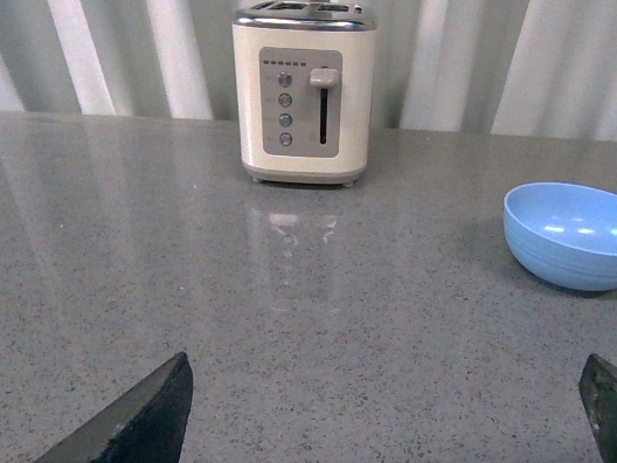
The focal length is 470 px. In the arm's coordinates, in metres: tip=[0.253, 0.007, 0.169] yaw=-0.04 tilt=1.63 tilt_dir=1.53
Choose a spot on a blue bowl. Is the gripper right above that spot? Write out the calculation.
Blue bowl: pixel (588, 234)
Going straight down, the gripper lands: below the picture
Error right in the picture: about 0.226 m
Error up in the picture: about 0.319 m
Picture right, in the arm's axes = (cos(yaw), sin(yaw)) = (cos(-0.04), sin(-0.04)) = (0.999, -0.040)
Picture up, in the arm's axes = (-sin(yaw), cos(yaw)) = (0.040, 0.999)
Move = error right * picture right + error up * picture up = 0.226 * (0.999, -0.040) + 0.319 * (0.040, 0.999) = (0.239, 0.310) m
New position = tip + move = (0.253, 0.007) + (0.239, 0.310) = (0.492, 0.317) m
Distance to move = sqrt(0.239^2 + 0.310^2) = 0.391 m
Lined up (within 0.02 m)? 0.391 >= 0.02, so no
